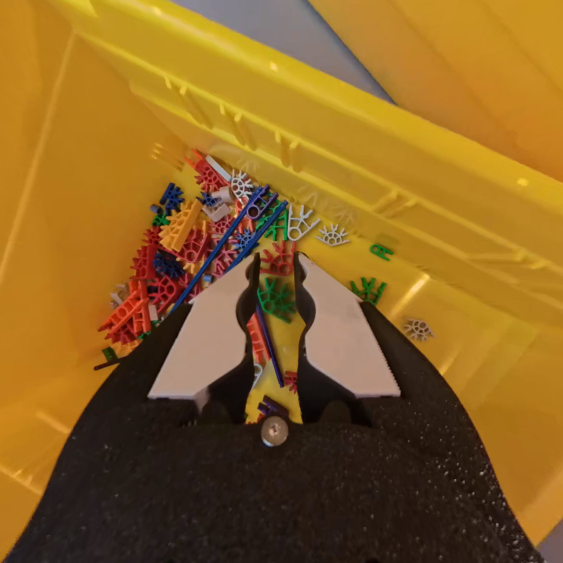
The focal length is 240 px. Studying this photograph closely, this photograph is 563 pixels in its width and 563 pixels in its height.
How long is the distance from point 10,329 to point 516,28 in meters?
0.236

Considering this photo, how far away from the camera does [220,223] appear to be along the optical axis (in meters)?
0.163

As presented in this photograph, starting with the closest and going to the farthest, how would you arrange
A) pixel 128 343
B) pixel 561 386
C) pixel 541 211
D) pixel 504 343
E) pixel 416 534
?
1. pixel 416 534
2. pixel 541 211
3. pixel 561 386
4. pixel 504 343
5. pixel 128 343

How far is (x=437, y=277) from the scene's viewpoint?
5.97 inches

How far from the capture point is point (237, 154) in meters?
0.127

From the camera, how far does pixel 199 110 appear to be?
101 mm

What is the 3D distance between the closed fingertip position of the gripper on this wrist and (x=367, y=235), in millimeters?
56

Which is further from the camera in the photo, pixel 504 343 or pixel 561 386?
pixel 504 343

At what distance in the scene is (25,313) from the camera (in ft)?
0.405

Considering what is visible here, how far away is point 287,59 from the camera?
5.9 cm

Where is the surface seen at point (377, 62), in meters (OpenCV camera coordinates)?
(0.053, -0.121, 0.131)

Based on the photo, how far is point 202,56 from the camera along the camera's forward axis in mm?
68

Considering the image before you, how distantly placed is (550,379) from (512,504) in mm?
70

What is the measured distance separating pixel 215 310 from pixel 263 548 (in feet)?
0.216

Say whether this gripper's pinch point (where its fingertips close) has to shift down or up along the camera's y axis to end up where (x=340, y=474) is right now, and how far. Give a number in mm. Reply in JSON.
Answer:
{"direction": "down", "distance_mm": 52}

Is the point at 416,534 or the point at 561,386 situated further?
the point at 561,386

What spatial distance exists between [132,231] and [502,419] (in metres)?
0.265

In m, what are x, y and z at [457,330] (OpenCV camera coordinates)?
(0.116, 0.032, 0.156)

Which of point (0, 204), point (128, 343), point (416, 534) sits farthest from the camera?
point (128, 343)

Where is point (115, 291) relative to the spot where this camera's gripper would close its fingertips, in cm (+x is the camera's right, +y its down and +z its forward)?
(-12.0, 2.2, 1.8)

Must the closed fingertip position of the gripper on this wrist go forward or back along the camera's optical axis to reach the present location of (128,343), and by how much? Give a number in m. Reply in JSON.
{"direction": "forward", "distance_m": 0.029}

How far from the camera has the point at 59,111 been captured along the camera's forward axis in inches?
3.81

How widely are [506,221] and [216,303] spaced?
0.326 ft

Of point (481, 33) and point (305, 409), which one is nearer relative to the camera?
point (481, 33)

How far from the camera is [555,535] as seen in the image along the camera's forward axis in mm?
166

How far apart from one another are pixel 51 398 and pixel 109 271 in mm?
92

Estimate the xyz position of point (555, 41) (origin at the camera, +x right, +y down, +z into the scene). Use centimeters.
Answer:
(7.5, -6.6, 6.5)
